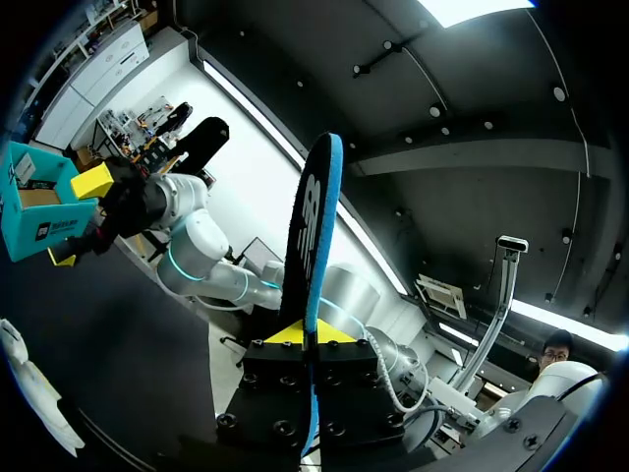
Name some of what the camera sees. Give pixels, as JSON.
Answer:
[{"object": "insole", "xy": [313, 226]}]

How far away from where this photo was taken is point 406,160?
212.1 centimetres

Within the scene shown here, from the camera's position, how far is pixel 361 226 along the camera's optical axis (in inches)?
137.55

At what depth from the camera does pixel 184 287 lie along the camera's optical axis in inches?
12.96

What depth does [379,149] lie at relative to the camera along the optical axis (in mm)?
2469

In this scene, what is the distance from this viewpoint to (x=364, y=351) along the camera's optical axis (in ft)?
0.26

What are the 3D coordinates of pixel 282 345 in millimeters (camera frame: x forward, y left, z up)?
(83, 13, -46)

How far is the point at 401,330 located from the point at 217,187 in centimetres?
475.9

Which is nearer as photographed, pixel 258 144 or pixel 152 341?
pixel 152 341

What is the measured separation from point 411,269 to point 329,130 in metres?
3.20

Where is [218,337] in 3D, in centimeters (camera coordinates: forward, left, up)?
(214.6, 114.4, -117.6)

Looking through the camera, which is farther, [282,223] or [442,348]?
[442,348]

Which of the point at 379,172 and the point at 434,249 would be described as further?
the point at 434,249

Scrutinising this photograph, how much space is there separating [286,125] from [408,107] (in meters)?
1.76

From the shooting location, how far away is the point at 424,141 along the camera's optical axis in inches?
70.77

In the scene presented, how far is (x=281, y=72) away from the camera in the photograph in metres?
2.46

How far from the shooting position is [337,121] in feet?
9.31

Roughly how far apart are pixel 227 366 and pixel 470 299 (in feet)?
13.75
